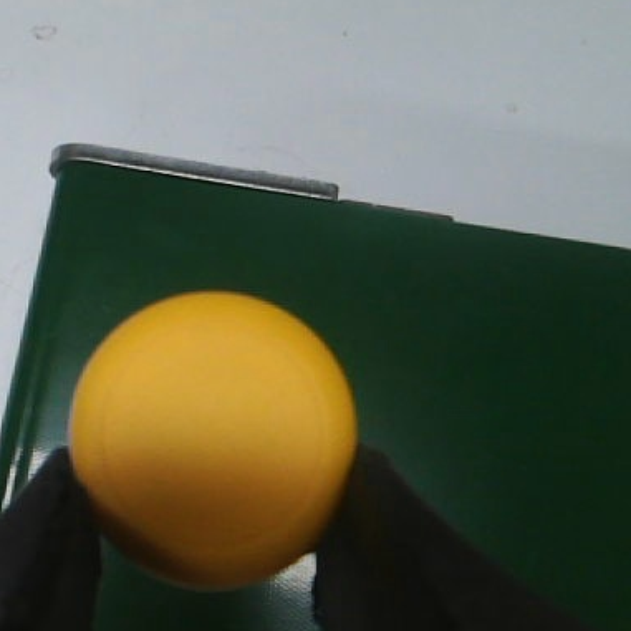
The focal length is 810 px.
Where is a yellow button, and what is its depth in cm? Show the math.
Position in the image: (214, 418)
Opposite edges: (154, 305), (278, 569)
Size in the image = √((278 − 154)² + (569 − 305)²) = 292 px
True size ≈ 4.1 cm
Depth = focal length × true size ÷ size in the image = 810 × 4.1 ÷ 292 = 11.4 cm
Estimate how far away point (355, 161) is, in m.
0.31
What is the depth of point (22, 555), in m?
0.08
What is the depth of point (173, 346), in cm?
11.5
